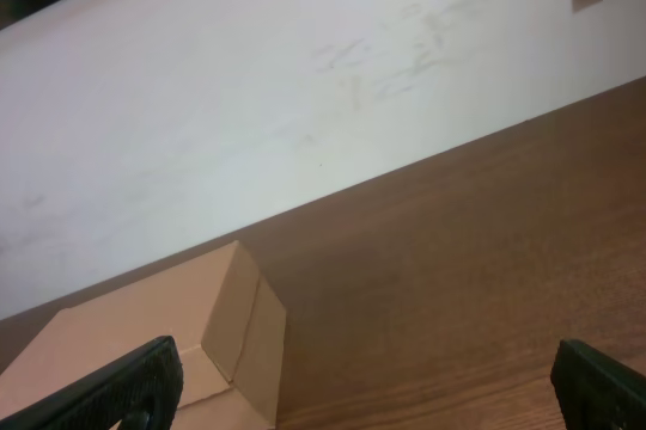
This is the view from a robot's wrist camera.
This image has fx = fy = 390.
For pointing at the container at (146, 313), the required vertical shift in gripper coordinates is down.
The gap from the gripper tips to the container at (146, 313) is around 283 mm.
